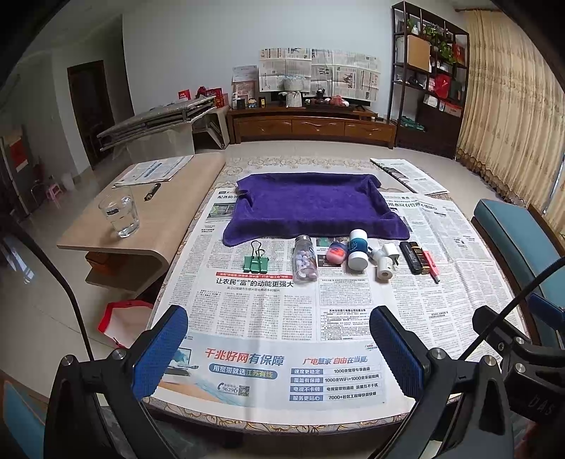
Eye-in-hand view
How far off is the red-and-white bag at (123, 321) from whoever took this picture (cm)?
around 49.8 cm

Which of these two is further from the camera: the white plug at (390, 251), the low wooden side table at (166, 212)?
the low wooden side table

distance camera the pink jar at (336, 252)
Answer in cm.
around 37.2 cm

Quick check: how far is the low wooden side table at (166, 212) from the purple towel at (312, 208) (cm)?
around 33.8 cm

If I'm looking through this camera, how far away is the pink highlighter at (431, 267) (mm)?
around 345 mm

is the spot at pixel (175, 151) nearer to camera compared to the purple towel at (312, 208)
no

